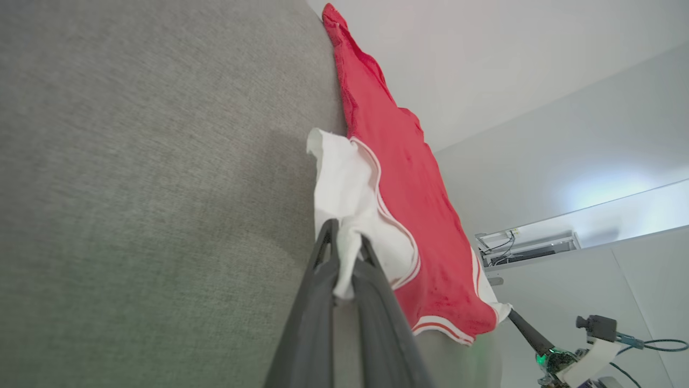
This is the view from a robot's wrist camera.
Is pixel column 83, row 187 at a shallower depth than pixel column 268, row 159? Yep.
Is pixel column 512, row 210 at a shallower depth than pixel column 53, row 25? Nope.
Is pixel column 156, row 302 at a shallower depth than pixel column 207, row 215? Yep.
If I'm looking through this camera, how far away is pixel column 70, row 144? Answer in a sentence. It's about 10.6 cm away.
